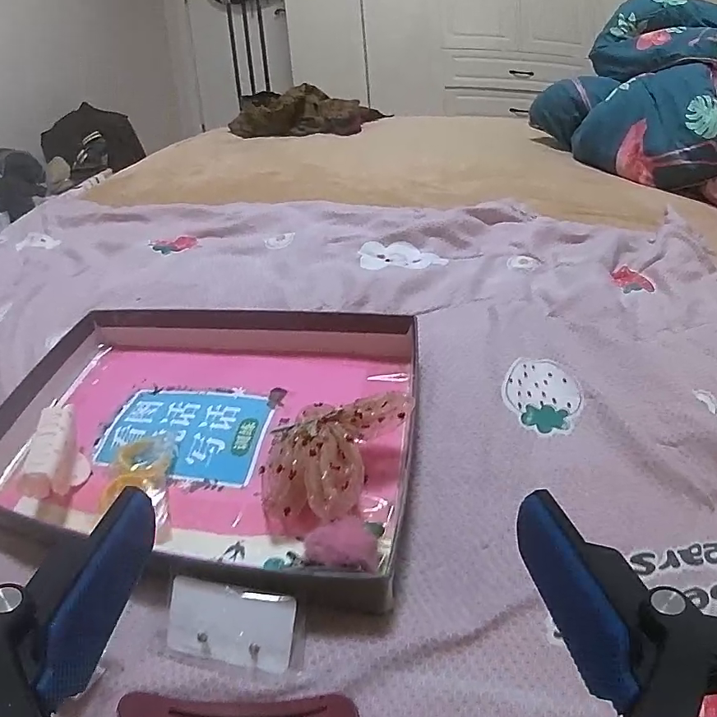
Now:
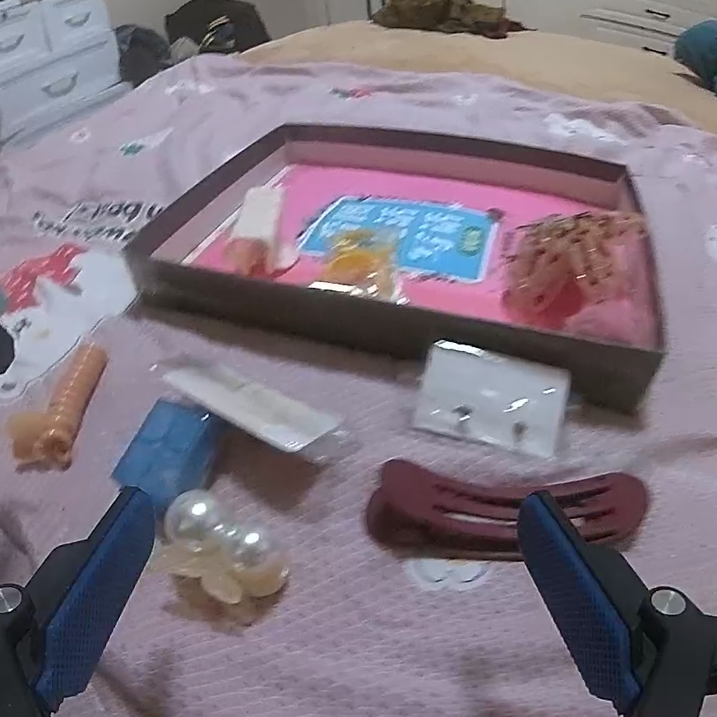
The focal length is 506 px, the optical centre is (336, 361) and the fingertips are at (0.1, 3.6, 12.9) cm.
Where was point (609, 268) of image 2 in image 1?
[346, 479]
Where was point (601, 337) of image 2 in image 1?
[326, 564]
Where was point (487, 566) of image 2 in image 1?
out of view
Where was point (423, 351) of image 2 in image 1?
[170, 585]
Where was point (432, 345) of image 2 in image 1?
[175, 581]
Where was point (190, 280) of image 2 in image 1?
out of view
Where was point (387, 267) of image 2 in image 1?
[157, 484]
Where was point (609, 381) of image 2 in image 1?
[346, 595]
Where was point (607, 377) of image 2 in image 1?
[342, 593]
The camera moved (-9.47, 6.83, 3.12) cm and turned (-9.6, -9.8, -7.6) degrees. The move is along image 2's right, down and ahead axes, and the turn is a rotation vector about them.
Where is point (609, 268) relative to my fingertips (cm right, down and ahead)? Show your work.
Same point in image 1: (346, 479)
Lens distortion: too large to triangulate
Depth ≈ 22.7 cm
Right of the camera ≈ 13.9 cm
Down from the camera ≈ -4.7 cm
Offset = (right, down, depth) - fingertips = (13.9, -4.7, 22.7) - (0.1, 3.6, 12.9) = (13.8, -8.3, 9.8) cm
Between the fingers? no
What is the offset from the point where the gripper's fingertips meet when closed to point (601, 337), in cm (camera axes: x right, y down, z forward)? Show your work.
Same point in image 1: (326, 564)
Lens distortion: too large to triangulate
Depth ≈ 21.0 cm
Right of the camera ≈ 12.2 cm
Down from the camera ≈ -1.1 cm
Offset = (right, down, depth) - fingertips = (12.2, -1.1, 21.0) - (0.1, 3.6, 12.9) = (12.1, -4.7, 8.1) cm
Between the fingers? no
